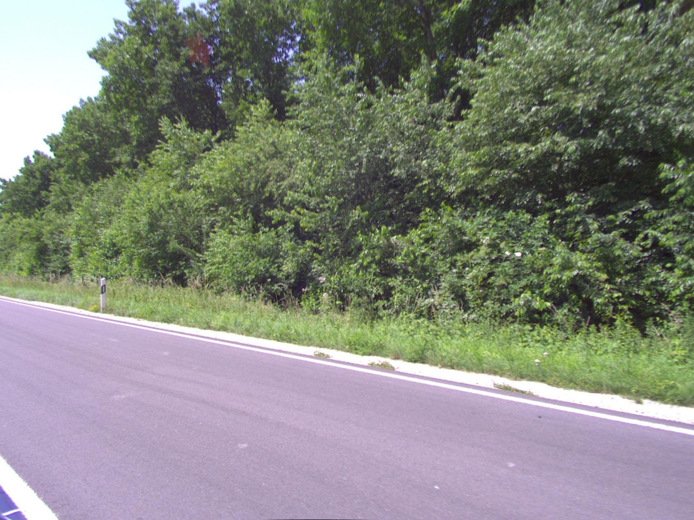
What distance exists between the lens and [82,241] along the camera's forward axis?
2472cm

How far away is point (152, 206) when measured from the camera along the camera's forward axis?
18.1 meters

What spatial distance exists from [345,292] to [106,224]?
18.9 meters

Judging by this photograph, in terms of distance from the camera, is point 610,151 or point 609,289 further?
point 610,151

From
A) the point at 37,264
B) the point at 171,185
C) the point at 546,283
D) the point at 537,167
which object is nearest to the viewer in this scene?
the point at 546,283

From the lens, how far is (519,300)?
917 centimetres

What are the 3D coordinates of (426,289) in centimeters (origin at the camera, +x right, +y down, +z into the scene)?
(210, 77, 1175)

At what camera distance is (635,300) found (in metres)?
9.01

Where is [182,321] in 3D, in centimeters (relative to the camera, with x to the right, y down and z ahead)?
(-414, 151, 1064)

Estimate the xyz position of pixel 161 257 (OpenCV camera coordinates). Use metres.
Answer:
(-8.28, -0.11, 18.76)

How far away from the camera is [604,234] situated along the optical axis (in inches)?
404

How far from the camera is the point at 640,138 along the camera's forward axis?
9584 millimetres

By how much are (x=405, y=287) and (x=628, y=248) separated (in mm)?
4804

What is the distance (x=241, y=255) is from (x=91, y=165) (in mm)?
38942

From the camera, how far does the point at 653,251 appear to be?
9.34m

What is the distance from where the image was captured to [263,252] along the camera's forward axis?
14.2m

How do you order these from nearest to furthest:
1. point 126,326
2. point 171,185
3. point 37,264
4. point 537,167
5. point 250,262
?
point 126,326, point 537,167, point 250,262, point 171,185, point 37,264

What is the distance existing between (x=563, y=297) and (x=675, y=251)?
2.78 m

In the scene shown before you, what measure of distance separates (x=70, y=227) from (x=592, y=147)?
3113 cm

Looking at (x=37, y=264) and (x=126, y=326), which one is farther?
(x=37, y=264)

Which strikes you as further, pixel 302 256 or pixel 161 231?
pixel 161 231

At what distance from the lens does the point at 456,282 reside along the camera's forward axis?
10.7 metres

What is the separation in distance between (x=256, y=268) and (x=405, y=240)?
4761 millimetres
